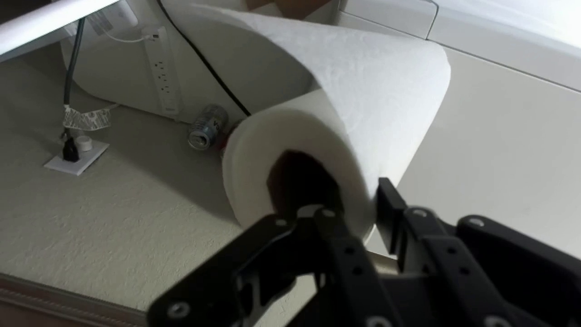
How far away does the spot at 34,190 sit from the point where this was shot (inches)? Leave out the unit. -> 23.6
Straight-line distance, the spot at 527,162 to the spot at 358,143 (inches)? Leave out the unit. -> 15.9
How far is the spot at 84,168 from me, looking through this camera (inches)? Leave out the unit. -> 25.9
